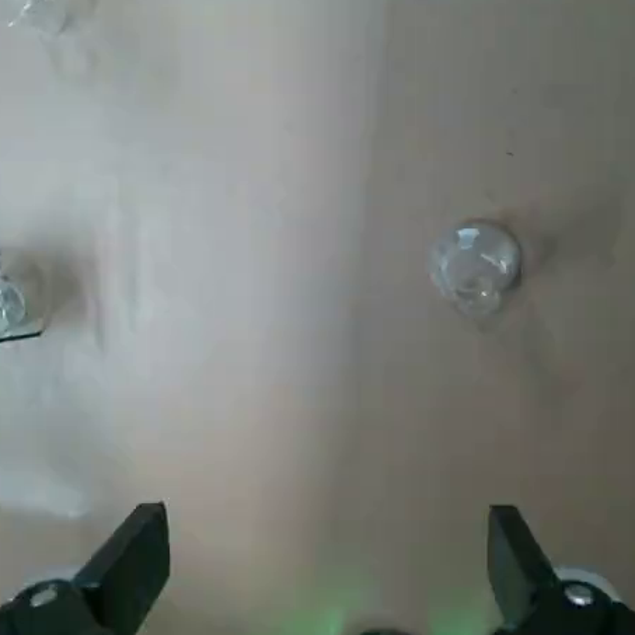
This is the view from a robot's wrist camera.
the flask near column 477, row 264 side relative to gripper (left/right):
right
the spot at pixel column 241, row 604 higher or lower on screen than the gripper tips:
lower
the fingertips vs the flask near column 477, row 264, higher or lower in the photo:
lower
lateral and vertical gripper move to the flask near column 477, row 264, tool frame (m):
right 0.127; up 0.065
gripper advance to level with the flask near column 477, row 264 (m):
0.422
